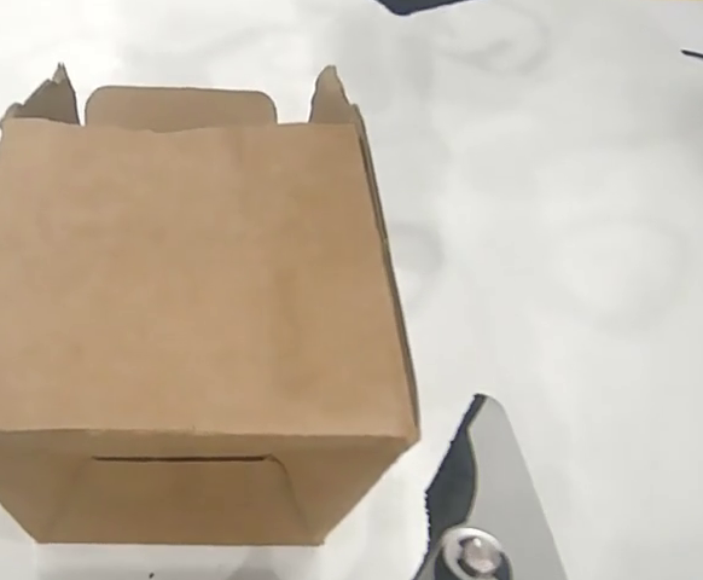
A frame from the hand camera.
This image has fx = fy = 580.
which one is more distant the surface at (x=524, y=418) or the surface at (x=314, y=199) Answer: surface at (x=524, y=418)
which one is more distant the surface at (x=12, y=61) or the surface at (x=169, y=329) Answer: surface at (x=12, y=61)
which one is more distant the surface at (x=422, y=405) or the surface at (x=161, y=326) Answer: surface at (x=422, y=405)
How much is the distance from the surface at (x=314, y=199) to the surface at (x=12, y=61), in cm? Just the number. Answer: 22.1
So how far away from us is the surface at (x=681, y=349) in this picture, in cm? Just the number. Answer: 23.6
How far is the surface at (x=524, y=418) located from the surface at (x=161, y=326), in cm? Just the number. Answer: 13.9
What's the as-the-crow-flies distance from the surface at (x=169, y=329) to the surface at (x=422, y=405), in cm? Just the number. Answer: 11.5
